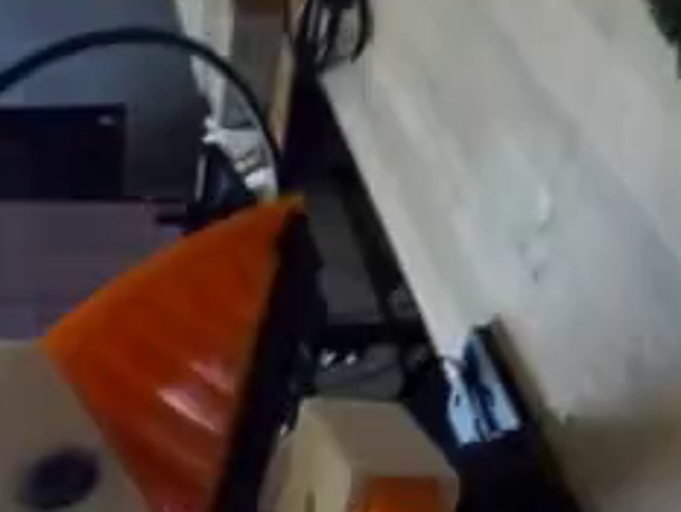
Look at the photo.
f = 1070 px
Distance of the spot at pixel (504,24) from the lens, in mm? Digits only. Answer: 607
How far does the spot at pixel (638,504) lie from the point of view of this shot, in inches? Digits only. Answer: 18.4
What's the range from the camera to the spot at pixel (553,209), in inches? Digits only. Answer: 21.6
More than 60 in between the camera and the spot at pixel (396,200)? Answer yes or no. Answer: No.
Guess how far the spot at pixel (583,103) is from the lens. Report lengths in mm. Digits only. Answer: 516
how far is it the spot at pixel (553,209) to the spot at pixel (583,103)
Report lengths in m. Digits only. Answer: 0.061
